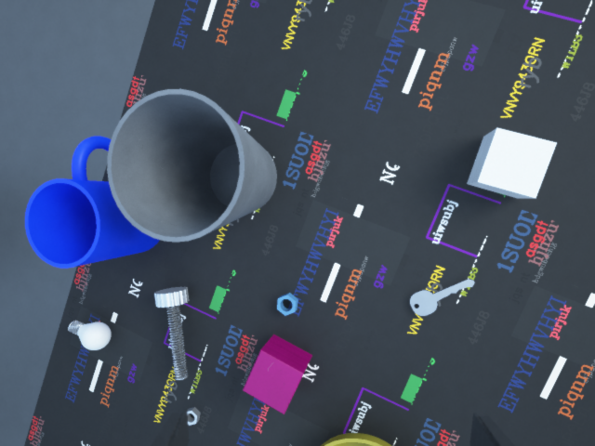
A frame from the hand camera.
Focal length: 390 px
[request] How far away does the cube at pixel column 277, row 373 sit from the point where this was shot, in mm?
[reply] 307 mm
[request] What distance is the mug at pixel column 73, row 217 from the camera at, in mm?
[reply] 338 mm
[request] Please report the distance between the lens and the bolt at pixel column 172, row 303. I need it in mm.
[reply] 338 mm
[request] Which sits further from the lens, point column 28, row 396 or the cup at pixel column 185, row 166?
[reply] point column 28, row 396
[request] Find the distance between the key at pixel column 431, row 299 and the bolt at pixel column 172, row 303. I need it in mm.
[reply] 218 mm
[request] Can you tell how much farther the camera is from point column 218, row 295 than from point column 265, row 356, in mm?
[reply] 48 mm
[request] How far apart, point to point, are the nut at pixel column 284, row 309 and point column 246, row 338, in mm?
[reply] 48 mm
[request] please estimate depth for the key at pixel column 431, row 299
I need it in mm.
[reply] 311 mm
